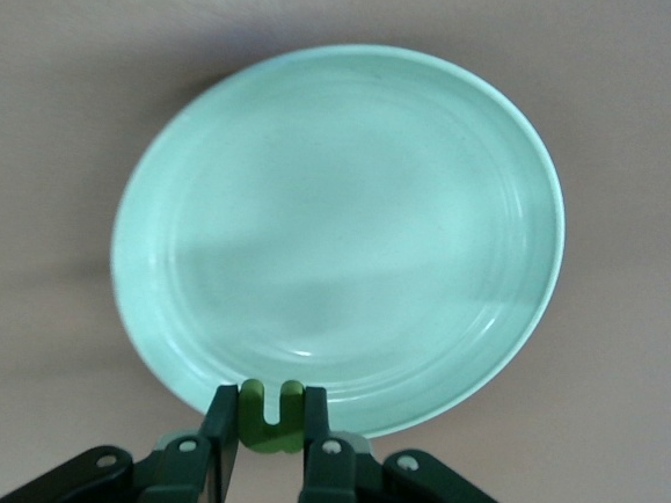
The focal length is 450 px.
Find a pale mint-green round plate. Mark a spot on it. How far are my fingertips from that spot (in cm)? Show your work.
Where the fingertips would meet: pixel (273, 414), depth ≈ 16.4 cm
Pale mint-green round plate: pixel (340, 225), depth ≈ 21.2 cm
Ahead = object depth − fingertip depth = 21.2 − 16.4 = 4.8 cm
Right of the fingertips ≈ 2.8 cm
Down from the fingertips ≈ -7.2 cm
Total distance = √(ahead² + right² + down²) = √(4.8² + 2.8² + (-7.2)²) = 9.1 cm
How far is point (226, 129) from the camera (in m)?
0.181
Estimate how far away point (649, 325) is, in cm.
25.9
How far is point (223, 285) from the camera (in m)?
0.221
